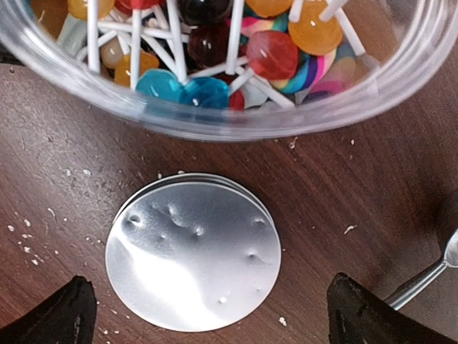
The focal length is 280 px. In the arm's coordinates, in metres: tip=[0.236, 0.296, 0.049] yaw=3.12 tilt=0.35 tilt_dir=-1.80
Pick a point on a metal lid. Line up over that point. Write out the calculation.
Metal lid: at (194, 253)
Going straight down, the gripper lands at: (206, 262)
Offset right in the image ≈ -0.005 m
Offset up in the image ≈ 0.005 m
Image right, in the arm's axes = (cos(yaw), sin(yaw)) = (cos(3.12), sin(3.12)) = (-1.000, 0.022)
Image up, in the arm's axes = (-sin(yaw), cos(yaw)) = (-0.022, -1.000)
Move = offset right · image right + offset up · image up = -0.005 · (-1.000, 0.022) + 0.005 · (-0.022, -1.000) = (0.005, -0.005) m
Goal = tip + move = (0.236, 0.296) + (0.005, -0.005) = (0.241, 0.291) m
Length of the move = √(0.005² + (-0.005)²) = 0.007 m
Already lined up (within 0.02 m)? 0.007 < 0.02, so yes
